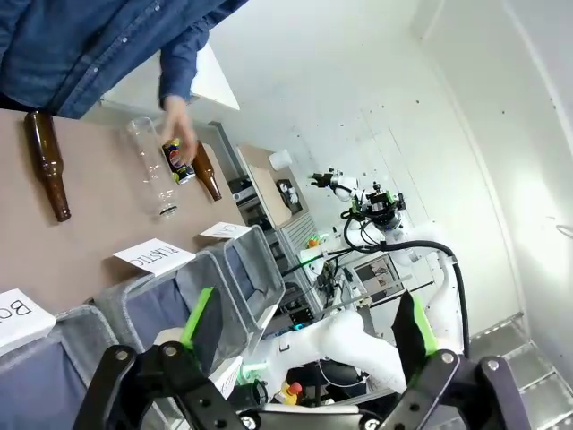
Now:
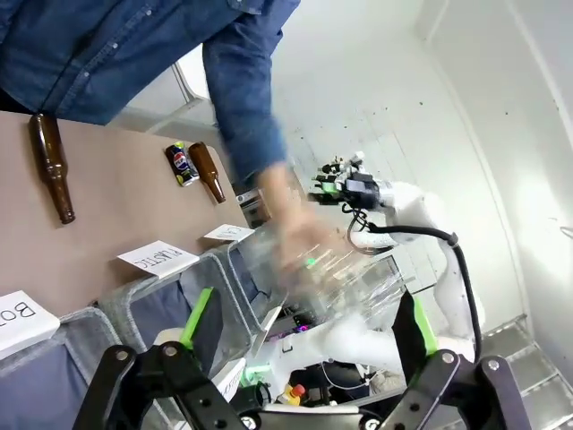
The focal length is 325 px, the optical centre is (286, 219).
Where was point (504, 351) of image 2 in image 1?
[500, 349]
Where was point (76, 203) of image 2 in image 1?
[71, 201]
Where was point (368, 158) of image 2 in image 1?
[364, 156]
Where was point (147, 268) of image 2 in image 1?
[143, 266]
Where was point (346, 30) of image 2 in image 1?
[342, 28]
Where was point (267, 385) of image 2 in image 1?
[264, 383]
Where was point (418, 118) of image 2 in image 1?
[415, 117]
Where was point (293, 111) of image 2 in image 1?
[289, 109]
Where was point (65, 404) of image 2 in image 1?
[62, 403]
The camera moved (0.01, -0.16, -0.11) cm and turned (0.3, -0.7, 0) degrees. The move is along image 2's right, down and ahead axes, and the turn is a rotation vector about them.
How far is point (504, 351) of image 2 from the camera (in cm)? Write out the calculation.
In image 1: (500, 349)
Lens distortion: too large to triangulate
Depth ~ 289.1 cm
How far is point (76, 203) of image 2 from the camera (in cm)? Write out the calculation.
In image 1: (71, 201)
Lens distortion: too large to triangulate
Depth ~ 48.3 cm
